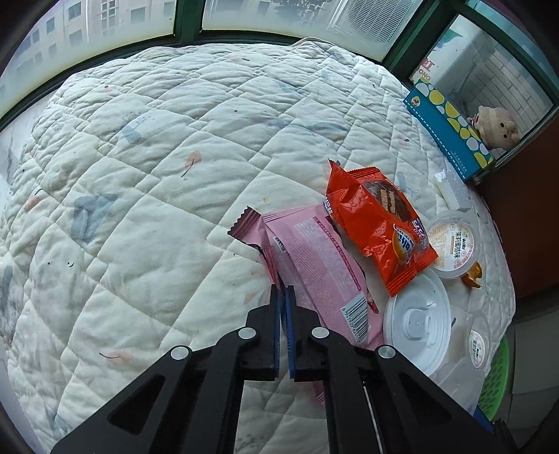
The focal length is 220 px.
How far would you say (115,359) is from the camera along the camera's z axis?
0.091 meters

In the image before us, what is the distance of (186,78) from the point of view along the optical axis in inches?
8.09

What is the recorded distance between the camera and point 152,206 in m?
0.137

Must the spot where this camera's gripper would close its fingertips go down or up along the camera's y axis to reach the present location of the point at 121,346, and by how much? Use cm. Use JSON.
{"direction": "down", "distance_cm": 3.4}

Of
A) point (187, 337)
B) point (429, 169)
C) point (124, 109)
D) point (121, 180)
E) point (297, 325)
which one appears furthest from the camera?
point (429, 169)

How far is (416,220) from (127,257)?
229 millimetres

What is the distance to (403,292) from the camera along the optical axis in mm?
155

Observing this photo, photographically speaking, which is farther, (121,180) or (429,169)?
(429,169)

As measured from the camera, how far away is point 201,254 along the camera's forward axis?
13.5 cm

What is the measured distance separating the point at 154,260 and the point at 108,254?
3.8 cm

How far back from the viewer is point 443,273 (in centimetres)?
15.8

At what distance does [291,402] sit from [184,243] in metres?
0.128

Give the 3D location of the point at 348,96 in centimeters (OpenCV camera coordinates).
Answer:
(11.2, -22.9, 28.1)

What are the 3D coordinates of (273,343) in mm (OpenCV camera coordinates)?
(-2, 41, 75)

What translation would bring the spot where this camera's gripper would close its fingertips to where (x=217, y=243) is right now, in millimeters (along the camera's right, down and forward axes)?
(-41, -31, 10)

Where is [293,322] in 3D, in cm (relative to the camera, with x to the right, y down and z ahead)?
(0.6, 3.6, 8.7)

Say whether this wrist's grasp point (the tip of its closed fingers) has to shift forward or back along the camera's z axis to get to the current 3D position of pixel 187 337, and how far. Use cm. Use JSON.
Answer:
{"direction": "back", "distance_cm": 1.8}

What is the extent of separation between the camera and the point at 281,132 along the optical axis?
19.9 centimetres

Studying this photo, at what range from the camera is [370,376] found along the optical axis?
0.062 m

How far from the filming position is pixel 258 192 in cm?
16.4

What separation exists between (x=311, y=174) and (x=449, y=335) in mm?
202

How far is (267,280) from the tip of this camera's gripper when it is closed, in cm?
1.4

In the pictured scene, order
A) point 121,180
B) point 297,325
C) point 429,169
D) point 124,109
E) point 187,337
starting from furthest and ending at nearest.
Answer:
point 429,169 > point 124,109 > point 121,180 > point 187,337 > point 297,325

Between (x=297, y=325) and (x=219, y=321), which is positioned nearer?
(x=297, y=325)

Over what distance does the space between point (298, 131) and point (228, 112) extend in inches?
3.03

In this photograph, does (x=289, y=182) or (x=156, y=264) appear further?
(x=289, y=182)

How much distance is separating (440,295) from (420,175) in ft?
0.567
